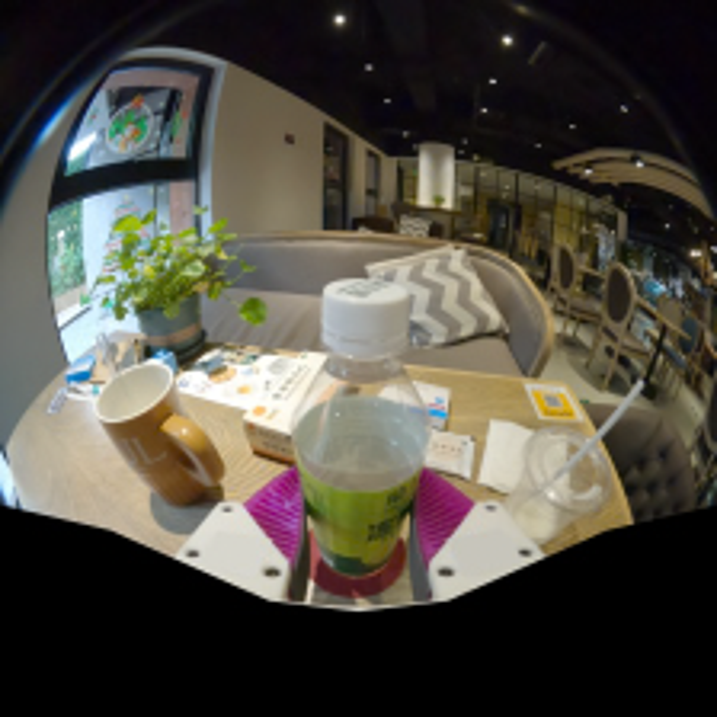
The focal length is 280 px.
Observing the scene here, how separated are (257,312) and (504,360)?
2.804 ft

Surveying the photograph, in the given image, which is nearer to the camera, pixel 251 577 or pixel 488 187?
pixel 251 577

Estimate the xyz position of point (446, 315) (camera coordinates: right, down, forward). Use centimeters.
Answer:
(32.4, -15.7, 101.2)

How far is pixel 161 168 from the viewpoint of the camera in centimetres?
99.1

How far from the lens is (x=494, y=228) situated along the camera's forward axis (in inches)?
192.21

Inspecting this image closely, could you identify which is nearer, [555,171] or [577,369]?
[577,369]

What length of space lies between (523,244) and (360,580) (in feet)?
20.718

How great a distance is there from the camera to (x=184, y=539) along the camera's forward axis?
0.181 m

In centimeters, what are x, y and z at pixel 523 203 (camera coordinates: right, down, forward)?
(340.5, -321.1, 441.5)

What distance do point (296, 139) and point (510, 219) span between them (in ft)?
15.120

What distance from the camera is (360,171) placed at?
3.958 m

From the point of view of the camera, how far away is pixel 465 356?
947 mm

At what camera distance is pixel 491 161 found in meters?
3.950

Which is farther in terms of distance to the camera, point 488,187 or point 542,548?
point 488,187

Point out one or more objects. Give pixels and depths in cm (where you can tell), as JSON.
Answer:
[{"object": "round wooden table", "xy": [97, 481]}, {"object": "orange mug", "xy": [152, 427], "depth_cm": 16.7}, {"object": "potted green plant", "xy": [168, 283], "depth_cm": 37.8}, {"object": "striped cushion", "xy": [465, 296], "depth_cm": 102.0}, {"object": "clear plastic bottle", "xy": [363, 433]}, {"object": "clear glass", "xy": [568, 478]}]

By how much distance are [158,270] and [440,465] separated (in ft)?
1.638

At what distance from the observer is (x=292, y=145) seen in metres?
2.112

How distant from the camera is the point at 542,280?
437.4 centimetres
